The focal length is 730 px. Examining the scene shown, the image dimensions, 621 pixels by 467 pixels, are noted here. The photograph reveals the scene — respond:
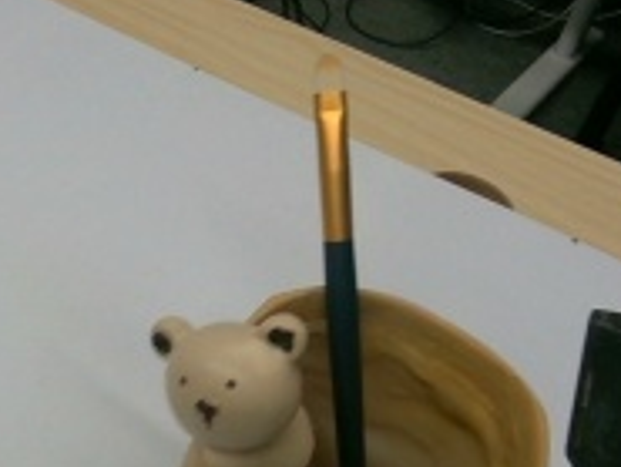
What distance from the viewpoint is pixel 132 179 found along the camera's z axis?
1.041 feet

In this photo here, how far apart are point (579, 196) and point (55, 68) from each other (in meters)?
0.267

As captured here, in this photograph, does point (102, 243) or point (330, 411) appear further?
point (102, 243)

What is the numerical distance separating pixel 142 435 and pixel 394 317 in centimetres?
9.9

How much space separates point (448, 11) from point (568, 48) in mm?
303

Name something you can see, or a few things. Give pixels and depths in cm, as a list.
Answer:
- paintbrush [337, 300]: 17.0 cm

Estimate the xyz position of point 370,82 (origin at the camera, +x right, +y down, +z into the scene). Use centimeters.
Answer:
(3.2, -8.4, 42.7)

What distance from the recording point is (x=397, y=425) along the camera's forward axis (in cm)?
21.7

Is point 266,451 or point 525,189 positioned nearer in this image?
point 266,451

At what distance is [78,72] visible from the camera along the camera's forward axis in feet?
1.207

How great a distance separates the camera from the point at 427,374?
0.192 meters

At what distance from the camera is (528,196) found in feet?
1.222

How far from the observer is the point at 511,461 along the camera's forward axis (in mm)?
172

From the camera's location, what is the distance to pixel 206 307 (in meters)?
0.273

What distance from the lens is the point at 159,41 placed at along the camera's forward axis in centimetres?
43.1

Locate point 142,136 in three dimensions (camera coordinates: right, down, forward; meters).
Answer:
(-0.079, -0.045, 0.339)

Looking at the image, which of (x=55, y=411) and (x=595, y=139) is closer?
(x=55, y=411)

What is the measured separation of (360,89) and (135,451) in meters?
0.259
